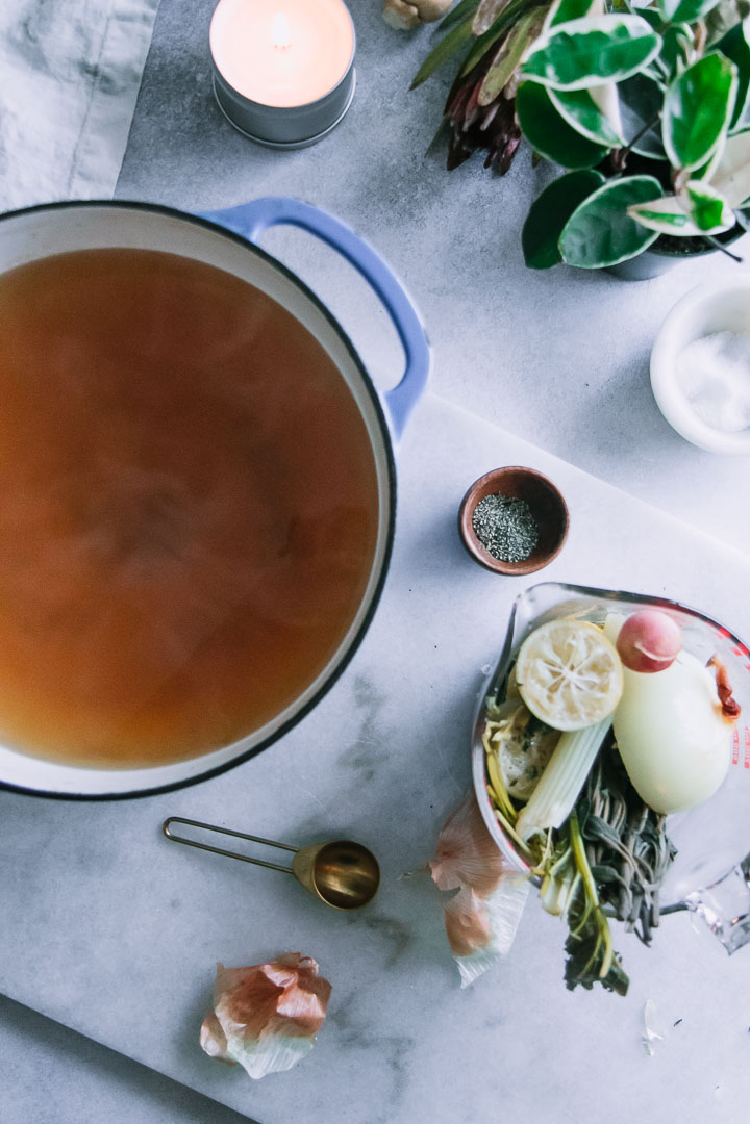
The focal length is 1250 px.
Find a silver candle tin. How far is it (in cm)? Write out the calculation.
Pixel: (286, 116)
Edges: (225, 116), (350, 104)
Span in pixels = √((350 − 225)² + (116 − 104)²) = 126 px
Physical span ≈ 6.5 cm
Depth = focal length × physical span ÷ span in pixels = 1250 × 6.5 ÷ 126 = 64.5 cm
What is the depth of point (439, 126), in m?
0.674
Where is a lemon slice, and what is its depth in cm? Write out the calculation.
Pixel: (569, 674)
Edges: (540, 627), (598, 720)
Span in pixels = √((598 − 540)² + (720 − 627)²) = 110 px
Physical span ≈ 4.9 cm
Depth = focal length × physical span ÷ span in pixels = 1250 × 4.9 ÷ 110 = 55.7 cm
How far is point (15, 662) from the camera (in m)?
0.573
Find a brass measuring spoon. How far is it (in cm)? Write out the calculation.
Pixel: (308, 863)
Edges: (161, 825), (378, 884)
Span in pixels = √((378 − 161)² + (884 − 825)²) = 225 px
Physical span ≈ 11.3 cm
Depth = focal length × physical span ÷ span in pixels = 1250 × 11.3 ÷ 225 = 62.8 cm
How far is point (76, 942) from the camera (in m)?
0.633
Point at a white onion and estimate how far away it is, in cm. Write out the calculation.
Pixel: (673, 734)
Edges: (679, 811), (680, 652)
Span in pixels = √((680 − 679)² + (811 − 652)²) = 159 px
Physical span ≈ 7.1 cm
Depth = focal length × physical span ÷ span in pixels = 1250 × 7.1 ÷ 159 = 55.8 cm
